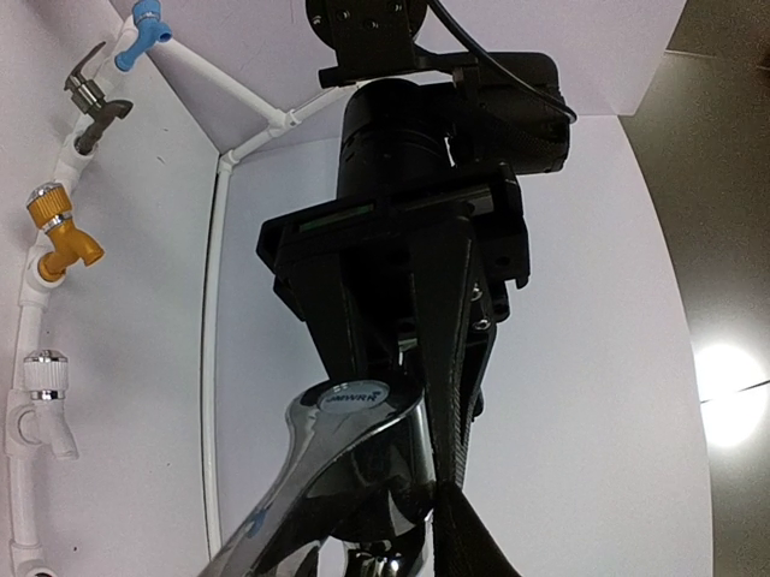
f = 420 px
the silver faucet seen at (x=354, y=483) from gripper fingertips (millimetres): 28
